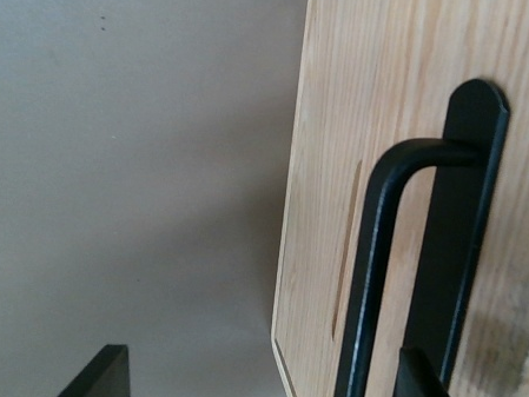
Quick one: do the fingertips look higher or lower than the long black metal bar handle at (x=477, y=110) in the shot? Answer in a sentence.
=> In the shot, the fingertips appear lower than the long black metal bar handle at (x=477, y=110).
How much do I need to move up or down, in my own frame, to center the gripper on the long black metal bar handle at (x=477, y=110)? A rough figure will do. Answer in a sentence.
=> In the gripper frame, the vertical correction needed to align with the long black metal bar handle at (x=477, y=110) is 0.08 meters up.
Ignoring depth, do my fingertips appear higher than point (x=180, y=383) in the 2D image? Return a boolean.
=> True.
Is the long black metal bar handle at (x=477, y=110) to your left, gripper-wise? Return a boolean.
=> false
